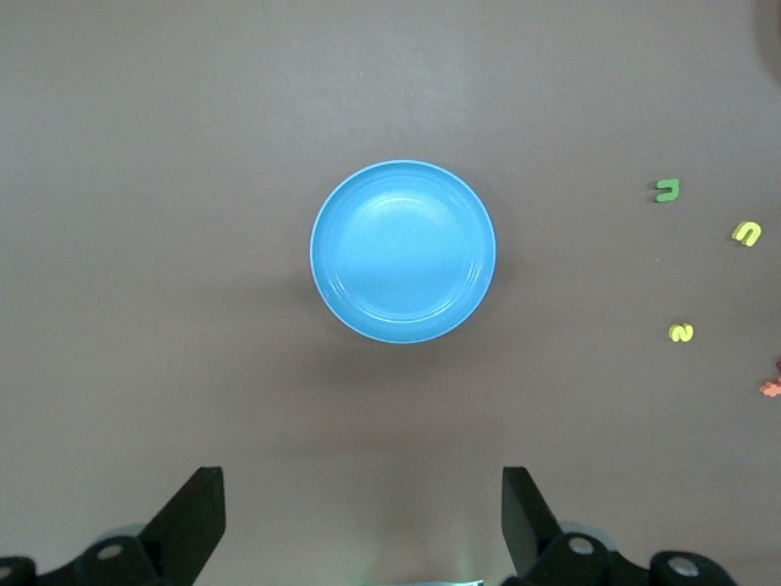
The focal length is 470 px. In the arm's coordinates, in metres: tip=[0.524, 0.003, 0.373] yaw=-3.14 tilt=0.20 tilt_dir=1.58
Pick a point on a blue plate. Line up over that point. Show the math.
Blue plate: pixel (403, 250)
Going straight down, the gripper lands at: (384, 259)
Error right in the image ≈ 0.021 m
Error up in the image ≈ 0.009 m
Image right, in the arm's axes = (cos(yaw), sin(yaw)) = (cos(-3.14), sin(-3.14)) = (-1.000, -0.002)
Image up, in the arm's axes = (-sin(yaw), cos(yaw)) = (0.002, -1.000)
Move = error right × image right + error up × image up = 0.021 × (-1.000, -0.002) + 0.009 × (0.002, -1.000) = (-0.021, -0.009) m
Goal = tip + move = (0.524, 0.003) + (-0.021, -0.009) = (0.503, -0.006) m
Length of the move = √((-0.021)² + (-0.009)²) = 0.023 m
Lined up before moving (within 0.02 m)? 0.023 ≥ 0.02, so no
